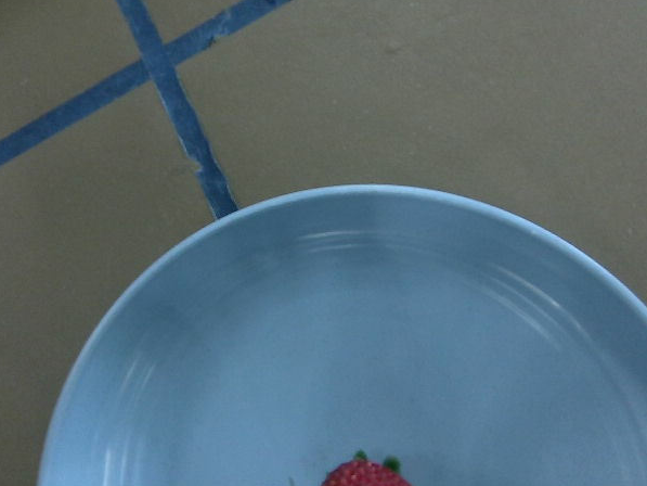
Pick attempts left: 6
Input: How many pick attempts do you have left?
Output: I have 6 pick attempts left.
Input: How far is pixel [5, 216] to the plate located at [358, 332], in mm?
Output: 145mm
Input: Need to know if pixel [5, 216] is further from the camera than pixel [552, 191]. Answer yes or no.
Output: Yes
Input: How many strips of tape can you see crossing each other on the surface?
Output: two strips
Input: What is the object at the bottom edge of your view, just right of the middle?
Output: a strawberry
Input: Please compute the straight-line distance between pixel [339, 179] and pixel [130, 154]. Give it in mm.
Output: 81mm
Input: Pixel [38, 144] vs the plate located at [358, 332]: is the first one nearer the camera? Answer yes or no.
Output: No
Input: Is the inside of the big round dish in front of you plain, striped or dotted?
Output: plain
